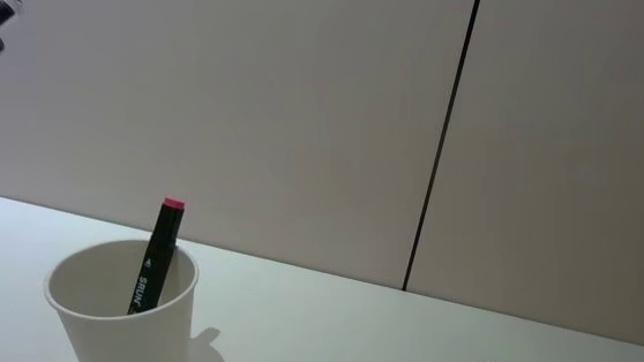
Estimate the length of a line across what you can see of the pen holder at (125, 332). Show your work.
True span ≈ 8.1 cm
Edges: (76, 355), (193, 297)
Apparent span = √((193 - 76)² + (355 - 297)²) = 131 px
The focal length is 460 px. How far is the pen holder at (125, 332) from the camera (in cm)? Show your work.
Depth = focal length · true span / apparent span = 460 · 8.1 / 131 = 28.4 cm
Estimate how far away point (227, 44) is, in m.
0.412
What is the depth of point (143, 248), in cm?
32.8
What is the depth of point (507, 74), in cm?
38.7
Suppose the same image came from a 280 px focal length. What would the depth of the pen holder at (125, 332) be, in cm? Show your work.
Depth = focal length · true span / apparent span = 280 · 8.1 / 131 = 17.3 cm
